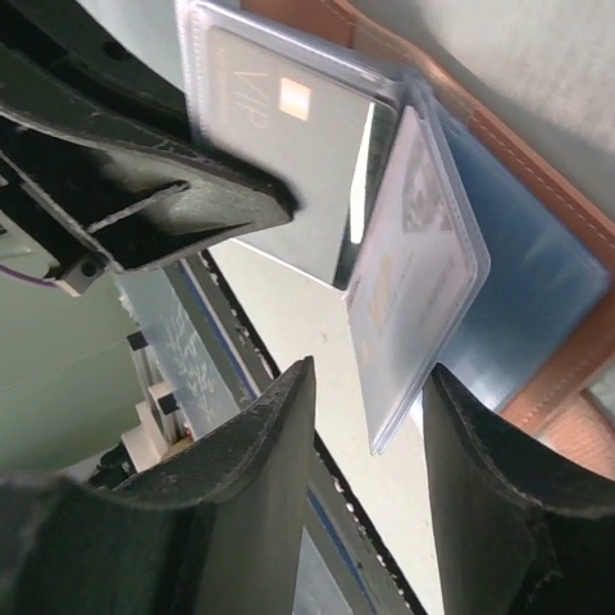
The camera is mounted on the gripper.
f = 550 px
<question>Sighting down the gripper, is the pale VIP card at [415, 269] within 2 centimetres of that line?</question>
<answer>No</answer>
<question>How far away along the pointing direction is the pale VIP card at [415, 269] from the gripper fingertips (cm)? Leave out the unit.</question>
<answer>1.0</answer>
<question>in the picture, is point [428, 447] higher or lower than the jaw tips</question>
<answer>Lower</answer>
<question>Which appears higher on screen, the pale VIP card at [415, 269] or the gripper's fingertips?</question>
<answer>The pale VIP card at [415, 269]</answer>
